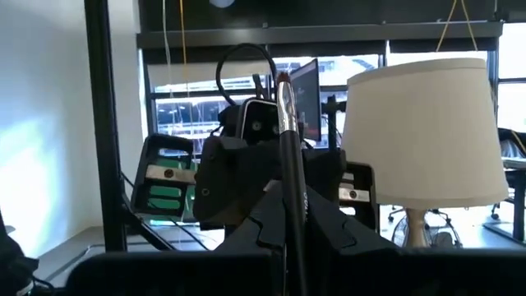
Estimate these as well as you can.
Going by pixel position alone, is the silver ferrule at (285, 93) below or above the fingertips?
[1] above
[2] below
[1]
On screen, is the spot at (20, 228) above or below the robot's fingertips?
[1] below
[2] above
[1]
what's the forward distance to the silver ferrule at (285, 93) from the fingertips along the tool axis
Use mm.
17 millimetres
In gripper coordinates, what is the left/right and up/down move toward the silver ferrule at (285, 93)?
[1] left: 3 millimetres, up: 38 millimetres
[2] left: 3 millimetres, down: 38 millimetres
[1]
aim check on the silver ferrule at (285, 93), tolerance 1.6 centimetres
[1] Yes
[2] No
[2]
